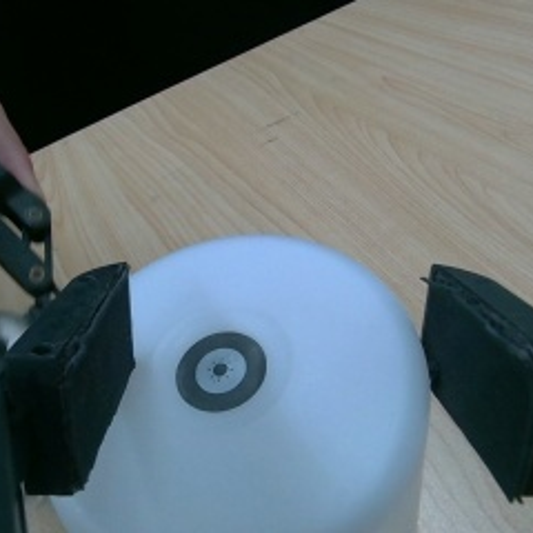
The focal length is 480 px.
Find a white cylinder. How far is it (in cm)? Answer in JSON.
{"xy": [265, 438], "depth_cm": 7.7}
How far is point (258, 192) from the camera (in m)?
0.339
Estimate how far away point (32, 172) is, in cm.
18.3
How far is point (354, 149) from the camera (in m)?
0.346
